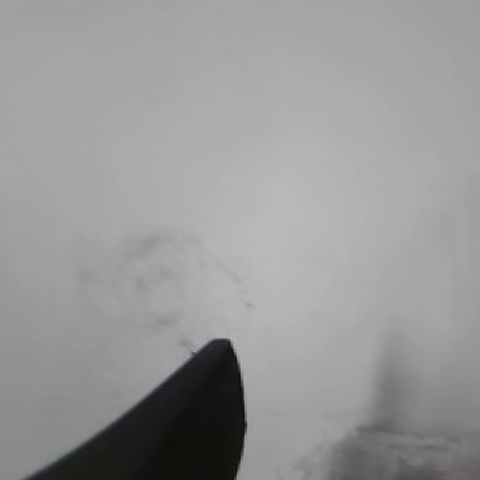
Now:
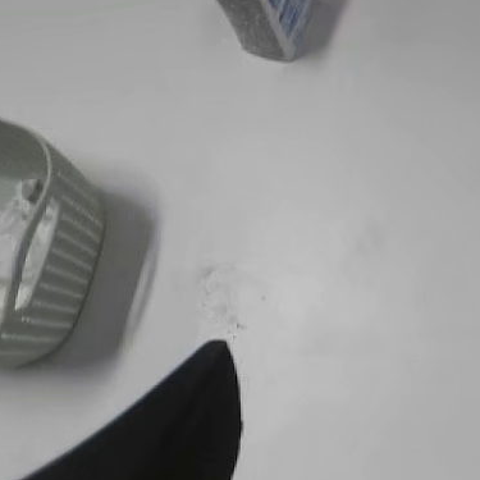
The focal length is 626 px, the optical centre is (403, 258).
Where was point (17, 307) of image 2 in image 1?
out of view
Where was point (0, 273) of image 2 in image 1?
out of view
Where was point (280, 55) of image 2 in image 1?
out of view
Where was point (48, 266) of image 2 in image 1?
out of view
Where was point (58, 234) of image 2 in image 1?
out of view
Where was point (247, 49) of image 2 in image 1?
out of view
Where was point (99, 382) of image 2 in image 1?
out of view
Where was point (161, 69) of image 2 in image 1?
out of view
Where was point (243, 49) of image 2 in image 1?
out of view
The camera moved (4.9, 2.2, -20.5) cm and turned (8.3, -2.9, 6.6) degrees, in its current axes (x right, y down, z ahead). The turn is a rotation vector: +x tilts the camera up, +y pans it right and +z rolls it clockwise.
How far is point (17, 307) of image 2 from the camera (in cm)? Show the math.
Match in image 1: out of view, so can't triangulate
Estimated depth ~ 36.3 cm
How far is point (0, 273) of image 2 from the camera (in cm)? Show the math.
Match in image 1: out of view, so can't triangulate
Estimated depth ~ 40.3 cm
